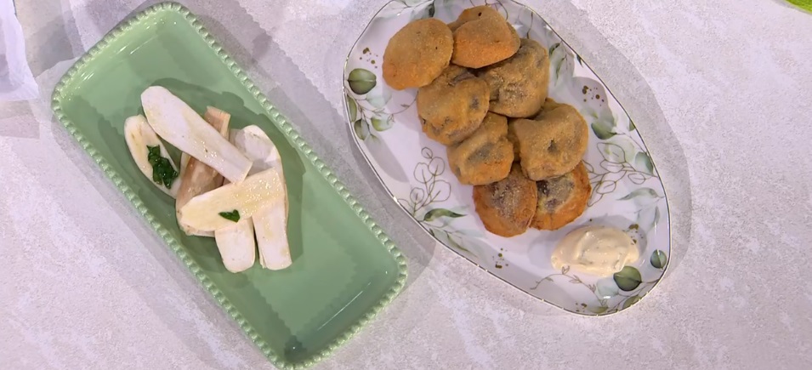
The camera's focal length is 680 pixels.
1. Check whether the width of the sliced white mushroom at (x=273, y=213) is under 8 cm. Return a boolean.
True
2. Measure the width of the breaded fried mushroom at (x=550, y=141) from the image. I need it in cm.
5.5
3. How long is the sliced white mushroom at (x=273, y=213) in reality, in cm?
10.8
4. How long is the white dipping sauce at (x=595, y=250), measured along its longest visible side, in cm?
6.6
